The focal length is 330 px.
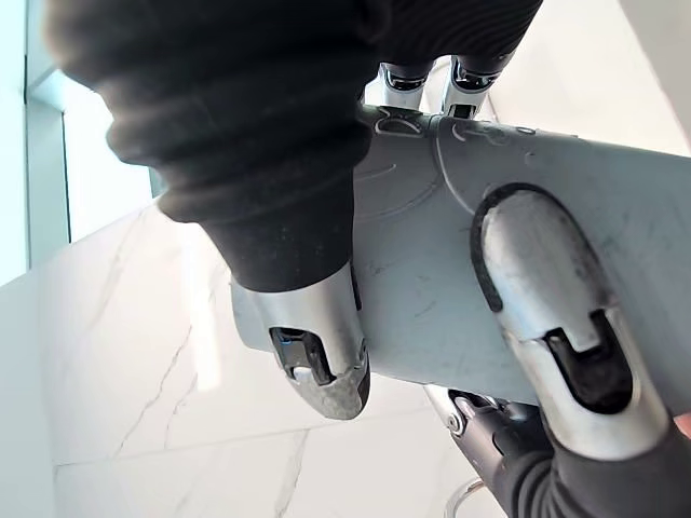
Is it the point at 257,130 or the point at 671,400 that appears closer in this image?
the point at 257,130

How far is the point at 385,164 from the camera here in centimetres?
8.9

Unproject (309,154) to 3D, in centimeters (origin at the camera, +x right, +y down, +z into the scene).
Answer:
(-0.5, -2.1, 5.8)

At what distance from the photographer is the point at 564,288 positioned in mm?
70

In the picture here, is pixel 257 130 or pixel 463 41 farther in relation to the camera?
pixel 463 41

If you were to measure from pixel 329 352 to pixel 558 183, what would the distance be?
7.4 centimetres

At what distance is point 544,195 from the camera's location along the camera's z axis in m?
0.075

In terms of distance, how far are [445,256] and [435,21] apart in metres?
0.053

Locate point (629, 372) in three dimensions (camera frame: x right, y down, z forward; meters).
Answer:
(0.060, 0.021, 0.066)

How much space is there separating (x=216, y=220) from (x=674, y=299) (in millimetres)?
114

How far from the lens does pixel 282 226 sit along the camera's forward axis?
63 millimetres

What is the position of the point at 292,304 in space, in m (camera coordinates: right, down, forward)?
(-0.010, 0.007, 0.069)

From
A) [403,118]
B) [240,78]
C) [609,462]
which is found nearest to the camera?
[240,78]

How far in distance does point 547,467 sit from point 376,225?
80 mm

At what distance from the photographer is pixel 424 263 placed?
0.087m

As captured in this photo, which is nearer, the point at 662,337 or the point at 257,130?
the point at 257,130

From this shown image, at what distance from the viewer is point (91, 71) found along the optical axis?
0.049 m

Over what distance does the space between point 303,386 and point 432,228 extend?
0.052 metres

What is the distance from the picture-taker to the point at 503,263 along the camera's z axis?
0.071 m

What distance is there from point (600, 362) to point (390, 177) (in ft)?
0.207

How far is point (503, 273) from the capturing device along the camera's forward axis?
72mm

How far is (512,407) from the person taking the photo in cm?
11.1

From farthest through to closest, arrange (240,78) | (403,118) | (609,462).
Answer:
1. (403,118)
2. (609,462)
3. (240,78)
